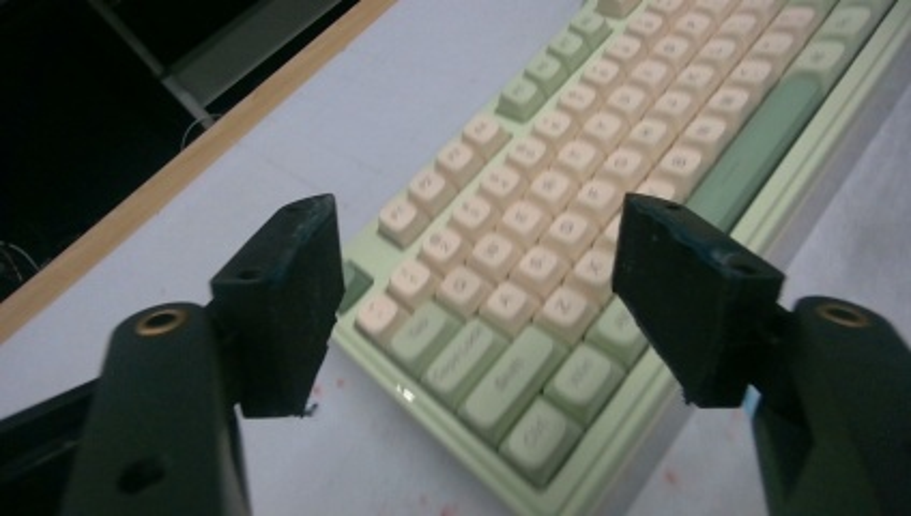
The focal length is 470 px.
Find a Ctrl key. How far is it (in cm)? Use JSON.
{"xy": [540, 443], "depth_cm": 14.0}
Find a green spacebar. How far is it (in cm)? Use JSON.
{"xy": [738, 175], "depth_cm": 17.1}
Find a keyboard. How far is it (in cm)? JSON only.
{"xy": [684, 102], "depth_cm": 19.7}
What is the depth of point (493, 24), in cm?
34.1
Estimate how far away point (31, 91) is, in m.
1.270
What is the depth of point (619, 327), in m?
0.153
